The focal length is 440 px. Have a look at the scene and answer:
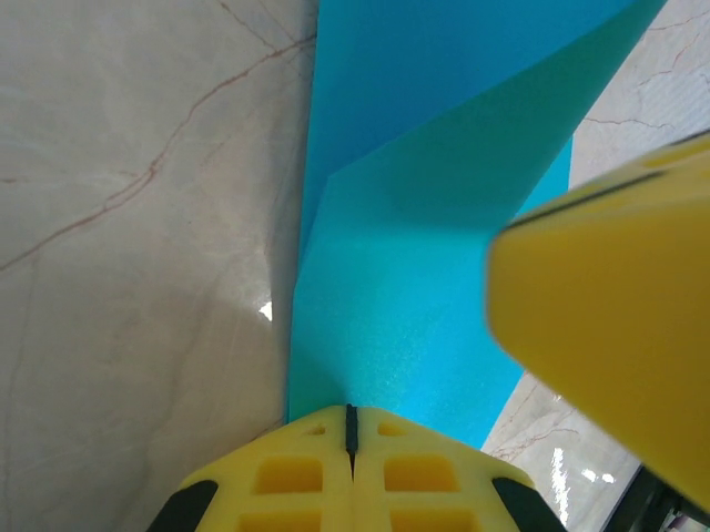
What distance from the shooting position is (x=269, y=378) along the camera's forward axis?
0.08m

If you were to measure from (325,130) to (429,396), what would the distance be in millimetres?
71

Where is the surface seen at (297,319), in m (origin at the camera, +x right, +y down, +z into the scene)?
(-0.009, 0.010, 0.080)

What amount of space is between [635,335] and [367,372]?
0.06 m

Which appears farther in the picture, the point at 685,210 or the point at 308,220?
the point at 308,220

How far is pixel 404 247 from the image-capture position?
0.288ft

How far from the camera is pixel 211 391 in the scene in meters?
0.07

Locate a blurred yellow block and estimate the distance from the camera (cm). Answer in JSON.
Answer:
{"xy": [621, 331], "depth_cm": 4.2}

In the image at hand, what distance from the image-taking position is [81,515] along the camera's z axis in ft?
0.21

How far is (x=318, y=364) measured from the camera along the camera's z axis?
8.5 cm

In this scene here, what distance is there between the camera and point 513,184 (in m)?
0.08

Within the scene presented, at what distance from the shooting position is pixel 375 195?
7.9 cm

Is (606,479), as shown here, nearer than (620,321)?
No

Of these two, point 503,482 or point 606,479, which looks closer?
point 503,482

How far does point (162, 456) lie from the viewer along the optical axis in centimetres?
7.0

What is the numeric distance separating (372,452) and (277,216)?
4.2 centimetres

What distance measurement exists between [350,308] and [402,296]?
0.01 m

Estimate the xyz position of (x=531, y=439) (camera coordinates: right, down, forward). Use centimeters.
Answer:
(6.9, 6.5, 16.3)
